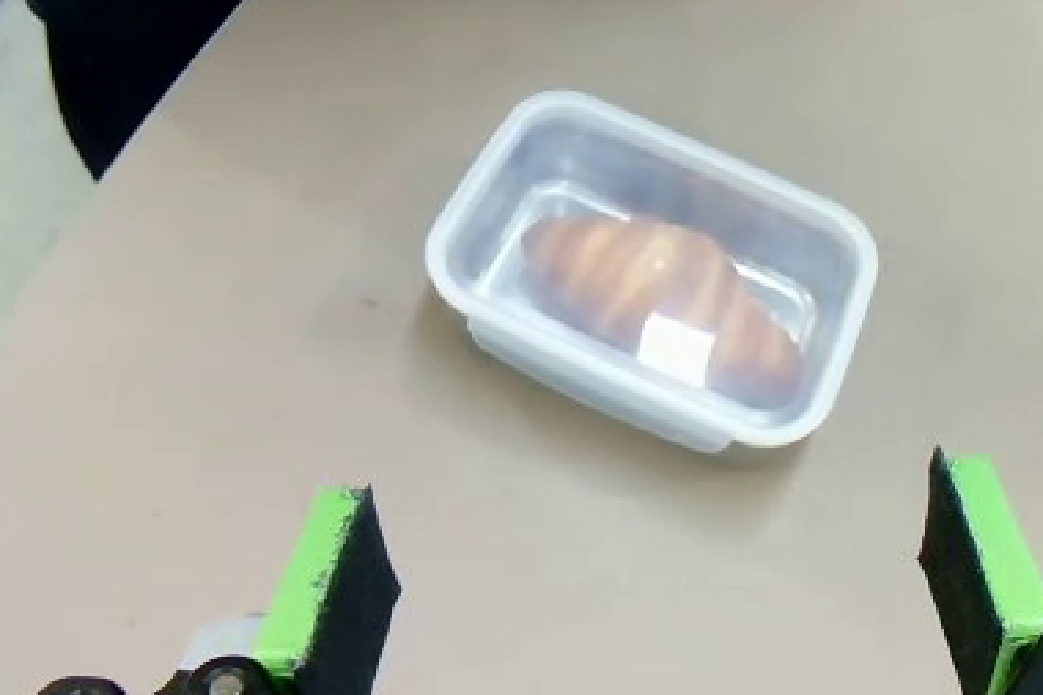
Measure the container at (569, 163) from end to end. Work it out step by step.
Physical size ≈ 19.7 cm
Edges: (453, 192), (847, 361)
Apparent size = √((847 − 453)² + (361 − 192)²) = 429 px
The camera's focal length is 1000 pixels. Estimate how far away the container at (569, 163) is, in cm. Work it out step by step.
Distance from the camera = focal length × physical size / apparent size = 1000 × 19.7 / 429 = 45.9 cm
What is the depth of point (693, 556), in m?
0.430
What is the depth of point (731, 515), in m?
0.444
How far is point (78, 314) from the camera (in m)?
0.444
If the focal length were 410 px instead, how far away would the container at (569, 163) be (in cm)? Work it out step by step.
Distance from the camera = focal length × physical size / apparent size = 410 × 19.7 / 429 = 18.8 cm
